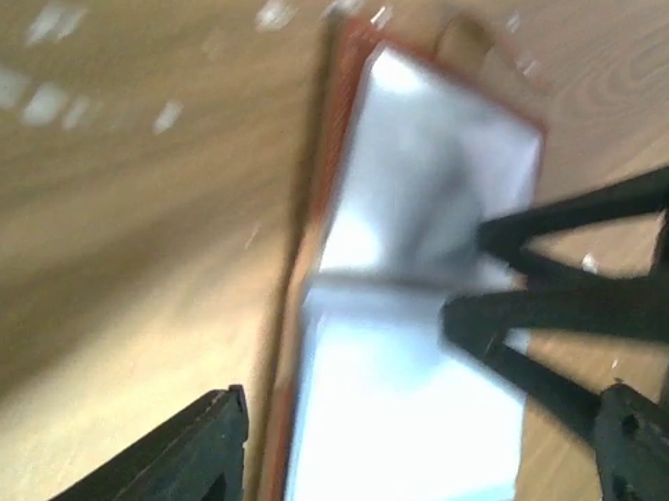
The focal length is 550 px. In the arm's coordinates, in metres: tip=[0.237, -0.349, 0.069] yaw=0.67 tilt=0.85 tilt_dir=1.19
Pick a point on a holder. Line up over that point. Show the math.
Holder: at (391, 429)
Going straight down, the gripper lands at: (252, 352)
Error right in the picture ~ 0.037 m
Error up in the picture ~ -0.029 m
Picture right, in the arm's axes = (cos(yaw), sin(yaw)) = (cos(0.67), sin(0.67)) = (0.784, 0.621)
Picture up, in the arm's axes = (-sin(yaw), cos(yaw)) = (-0.621, 0.784)
Move = error right * picture right + error up * picture up = 0.037 * (0.784, 0.621) + (-0.029) * (-0.621, 0.784) = (0.047, 0.000) m
Target = tip + move = (0.237, -0.349) + (0.047, 0.000) = (0.284, -0.349) m
Length of the move = sqrt(0.047**2 + 0.000**2) = 0.047 m
Lined up before the move (within 0.02 m)? 0.047 >= 0.02, so no
